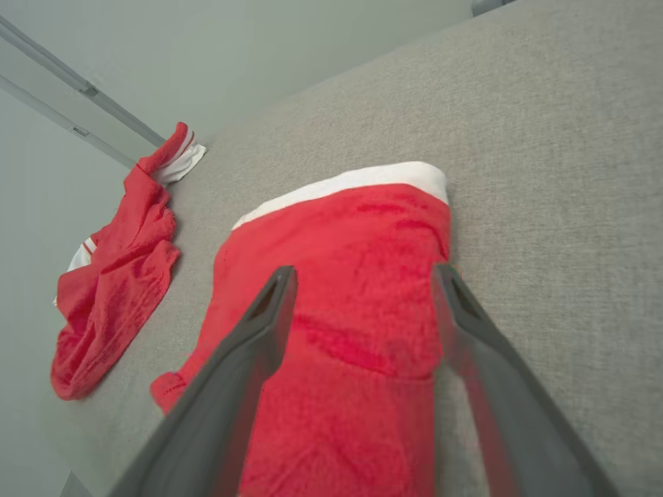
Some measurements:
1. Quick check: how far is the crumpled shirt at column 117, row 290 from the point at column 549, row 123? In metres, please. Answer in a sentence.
Measured in 3D, the distance from the crumpled shirt at column 117, row 290 to the point at column 549, row 123 is 0.376 m.
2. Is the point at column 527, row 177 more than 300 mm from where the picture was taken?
No
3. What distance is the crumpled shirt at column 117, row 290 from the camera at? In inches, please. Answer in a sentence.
The range from the camera to the crumpled shirt at column 117, row 290 is 13.3 in.
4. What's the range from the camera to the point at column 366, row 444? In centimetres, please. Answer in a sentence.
The range from the camera to the point at column 366, row 444 is 13.1 cm.
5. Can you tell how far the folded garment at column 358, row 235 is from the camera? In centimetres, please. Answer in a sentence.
The camera sees the folded garment at column 358, row 235 at a depth of 16.7 cm.
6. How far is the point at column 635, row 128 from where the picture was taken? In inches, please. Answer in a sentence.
Relative to the camera, the point at column 635, row 128 sits at a depth of 5.7 in.
